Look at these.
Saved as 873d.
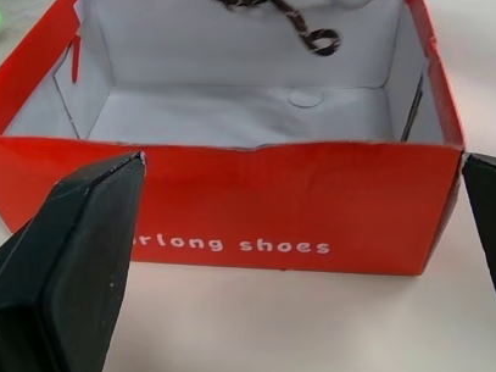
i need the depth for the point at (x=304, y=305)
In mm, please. approximately 218 millimetres
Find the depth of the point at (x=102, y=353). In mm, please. approximately 79 millimetres
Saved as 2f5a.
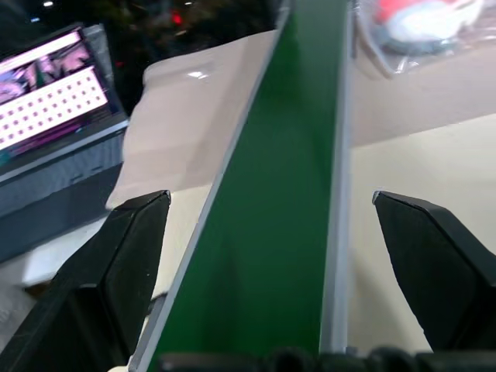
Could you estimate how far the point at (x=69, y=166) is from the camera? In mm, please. approximately 572 millimetres
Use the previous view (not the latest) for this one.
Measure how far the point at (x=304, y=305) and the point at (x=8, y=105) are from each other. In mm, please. approximately 164 millimetres
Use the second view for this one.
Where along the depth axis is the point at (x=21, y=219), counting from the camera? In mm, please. approximately 524 millimetres
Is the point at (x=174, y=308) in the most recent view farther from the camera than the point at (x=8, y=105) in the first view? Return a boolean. false
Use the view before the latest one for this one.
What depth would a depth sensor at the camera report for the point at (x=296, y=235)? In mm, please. approximately 211 millimetres
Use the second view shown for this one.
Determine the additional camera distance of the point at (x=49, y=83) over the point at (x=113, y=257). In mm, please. approximately 542 millimetres
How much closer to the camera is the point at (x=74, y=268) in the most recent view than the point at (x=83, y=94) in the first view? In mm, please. 224 millimetres
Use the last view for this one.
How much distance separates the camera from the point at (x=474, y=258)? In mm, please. approximately 64 millimetres
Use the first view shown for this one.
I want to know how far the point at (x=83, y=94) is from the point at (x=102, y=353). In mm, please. approximately 236 millimetres
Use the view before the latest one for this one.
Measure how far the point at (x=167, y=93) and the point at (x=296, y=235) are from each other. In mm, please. approximately 156 millimetres
